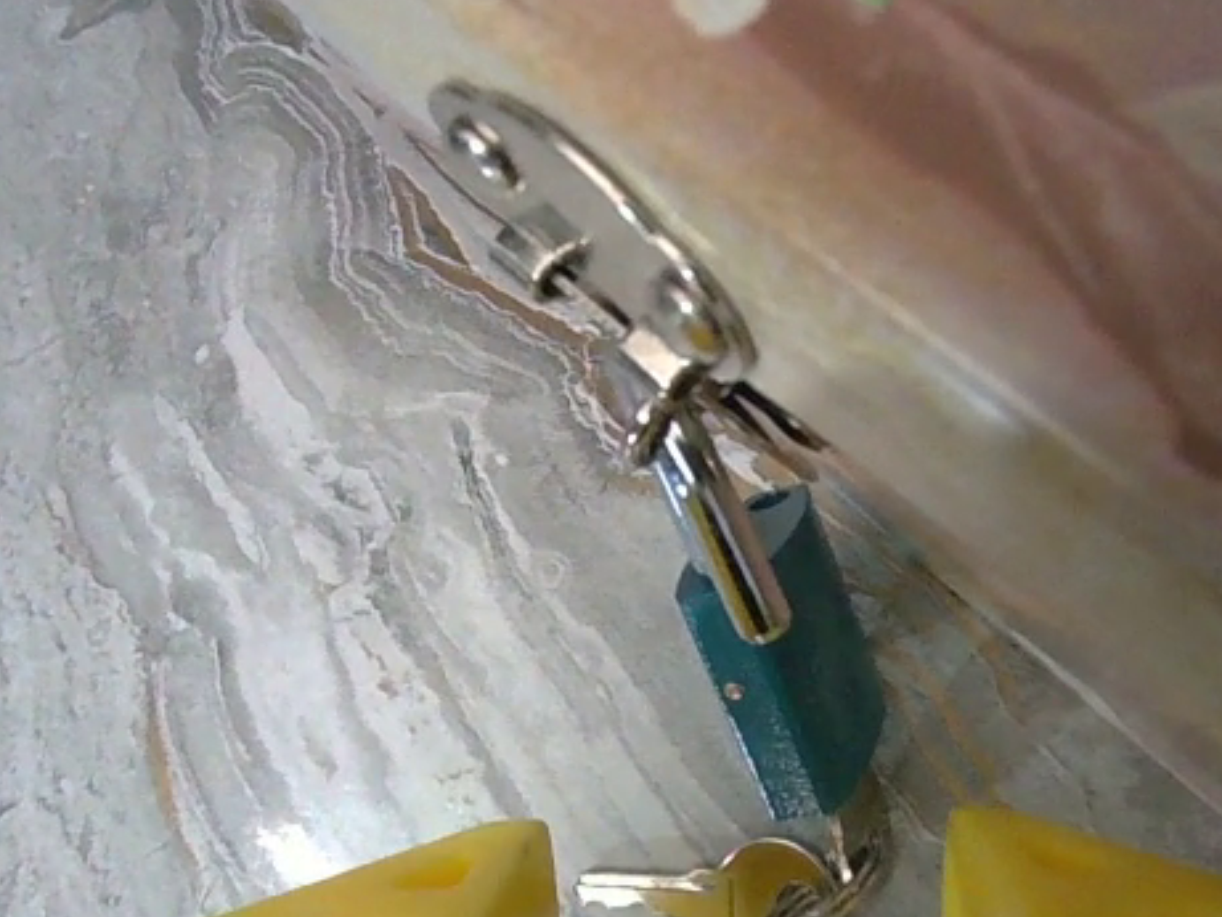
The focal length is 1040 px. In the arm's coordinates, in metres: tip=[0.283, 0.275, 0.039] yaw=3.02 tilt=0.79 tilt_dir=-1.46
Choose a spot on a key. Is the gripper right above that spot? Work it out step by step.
Key: at (724, 902)
Going straight down, the gripper lands at: (796, 854)
Error right in the picture ≈ -0.008 m
Error up in the picture ≈ -0.005 m
Picture right, in the arm's axes = (cos(yaw), sin(yaw)) = (cos(3.02), sin(3.02)) = (-0.993, 0.121)
Picture up, in the arm's axes = (-sin(yaw), cos(yaw)) = (-0.121, -0.993)
Move = error right × picture right + error up × picture up = -0.008 × (-0.993, 0.121) + (-0.005) × (-0.121, -0.993) = (0.009, 0.004) m
Target = tip + move = (0.283, 0.275) + (0.009, 0.004) = (0.292, 0.279) m
Distance to move = √(0.009² + 0.004²) = 0.010 m
Lined up (within 0.02 m)? 0.010 < 0.02, so yes
